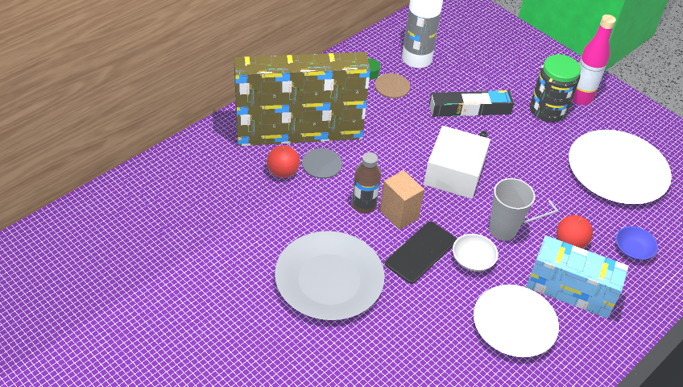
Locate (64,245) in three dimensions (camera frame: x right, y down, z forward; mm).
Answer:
(-544, 102, 1694)

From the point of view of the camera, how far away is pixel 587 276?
5.279 ft

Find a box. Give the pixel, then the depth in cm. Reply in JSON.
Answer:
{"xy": [577, 276], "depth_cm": 161.5}

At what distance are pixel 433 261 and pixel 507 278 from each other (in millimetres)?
150

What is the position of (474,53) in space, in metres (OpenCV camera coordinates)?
(0.335, -0.351, 2.170)

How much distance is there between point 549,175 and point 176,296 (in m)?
0.849

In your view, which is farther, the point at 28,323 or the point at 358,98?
the point at 358,98

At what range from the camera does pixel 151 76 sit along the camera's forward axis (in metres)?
1.753

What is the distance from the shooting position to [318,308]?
1.622 meters

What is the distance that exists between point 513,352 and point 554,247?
0.223 meters

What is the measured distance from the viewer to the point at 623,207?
1.855m

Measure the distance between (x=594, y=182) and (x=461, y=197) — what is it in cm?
30.3

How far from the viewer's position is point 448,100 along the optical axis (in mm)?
1992

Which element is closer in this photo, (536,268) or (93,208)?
(536,268)

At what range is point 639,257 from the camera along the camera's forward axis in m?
1.759

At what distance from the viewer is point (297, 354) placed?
1.566 metres

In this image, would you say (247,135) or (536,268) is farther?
(247,135)

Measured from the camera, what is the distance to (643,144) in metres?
1.963
